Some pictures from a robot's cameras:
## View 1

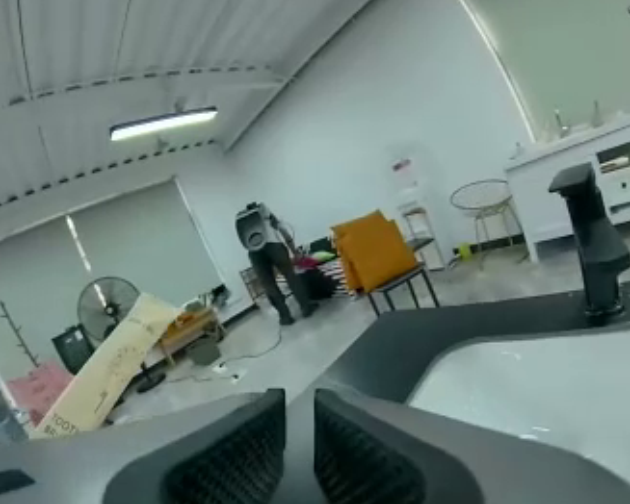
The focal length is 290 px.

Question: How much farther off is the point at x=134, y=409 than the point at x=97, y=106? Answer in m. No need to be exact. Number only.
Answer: 0.6

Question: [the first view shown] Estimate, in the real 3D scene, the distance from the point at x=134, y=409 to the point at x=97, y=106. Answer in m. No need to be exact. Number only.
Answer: 3.1

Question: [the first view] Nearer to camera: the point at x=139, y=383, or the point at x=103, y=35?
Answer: point at x=103, y=35

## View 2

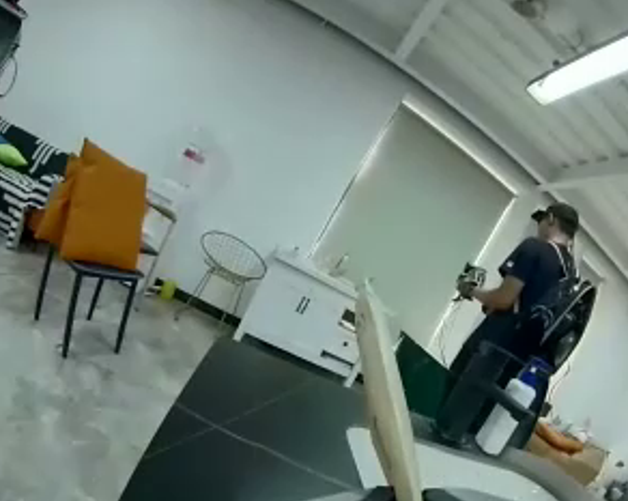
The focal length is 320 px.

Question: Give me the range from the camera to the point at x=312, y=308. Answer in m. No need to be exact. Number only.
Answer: 2.5

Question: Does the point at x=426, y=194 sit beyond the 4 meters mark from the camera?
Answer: No

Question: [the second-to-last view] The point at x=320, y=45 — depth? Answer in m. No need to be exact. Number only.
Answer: 2.8

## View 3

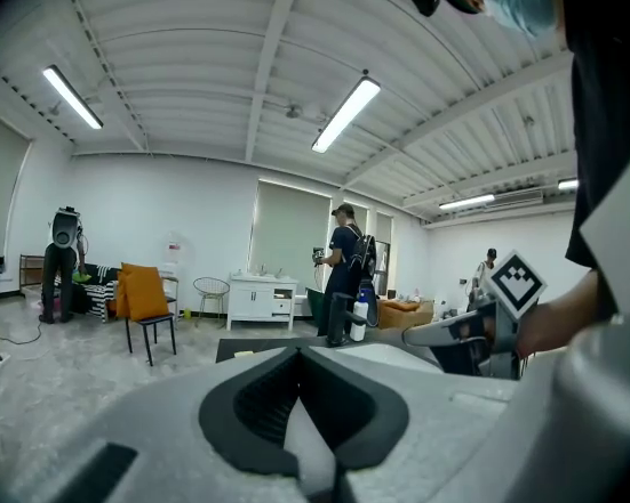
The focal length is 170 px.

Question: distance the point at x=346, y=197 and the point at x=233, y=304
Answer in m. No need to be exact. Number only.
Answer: 3.2

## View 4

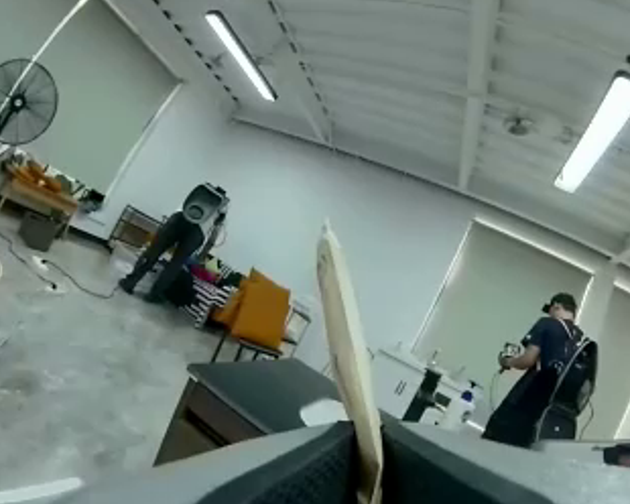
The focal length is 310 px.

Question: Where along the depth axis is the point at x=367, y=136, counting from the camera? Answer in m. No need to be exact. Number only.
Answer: 3.9

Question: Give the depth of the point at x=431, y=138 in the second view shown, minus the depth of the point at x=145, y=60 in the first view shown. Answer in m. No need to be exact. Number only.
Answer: 1.0

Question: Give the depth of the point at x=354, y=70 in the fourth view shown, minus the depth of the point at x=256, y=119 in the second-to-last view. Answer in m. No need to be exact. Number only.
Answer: 1.0

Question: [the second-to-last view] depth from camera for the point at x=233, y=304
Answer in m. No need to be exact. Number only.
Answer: 2.2

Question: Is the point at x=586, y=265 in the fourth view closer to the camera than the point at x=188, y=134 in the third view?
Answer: No

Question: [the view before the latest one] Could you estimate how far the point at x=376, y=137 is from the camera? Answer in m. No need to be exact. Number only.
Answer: 2.0

